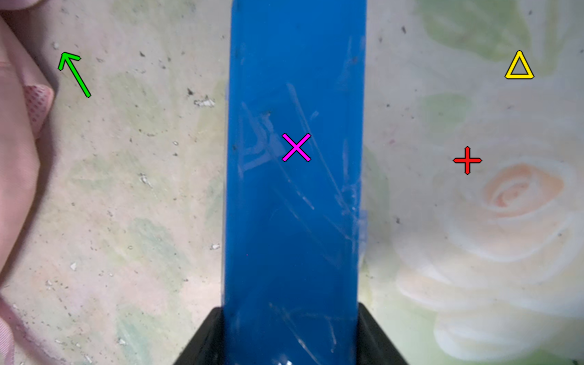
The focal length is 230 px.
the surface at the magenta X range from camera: 8 centimeters
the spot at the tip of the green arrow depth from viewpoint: 14 centimeters
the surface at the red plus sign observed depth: 11 centimeters
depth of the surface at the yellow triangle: 10 centimeters
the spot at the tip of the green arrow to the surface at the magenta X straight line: 16 centimeters
